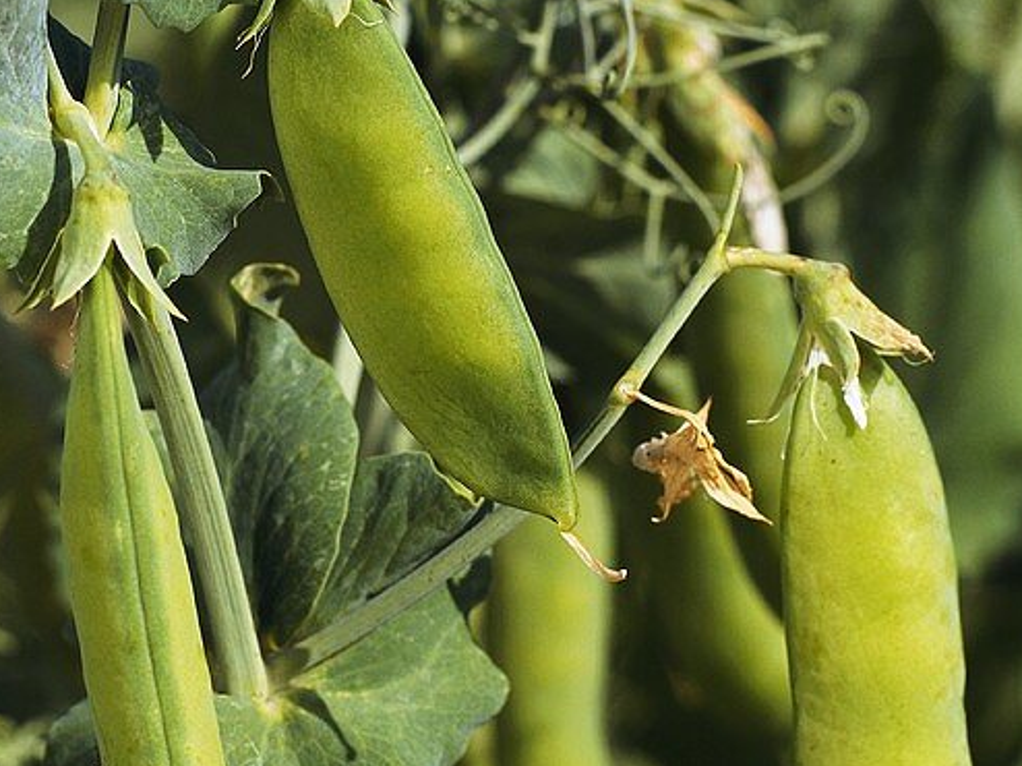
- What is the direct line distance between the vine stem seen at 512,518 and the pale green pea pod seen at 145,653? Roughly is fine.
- About 4 cm.
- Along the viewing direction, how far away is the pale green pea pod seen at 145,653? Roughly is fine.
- 30 cm or so.
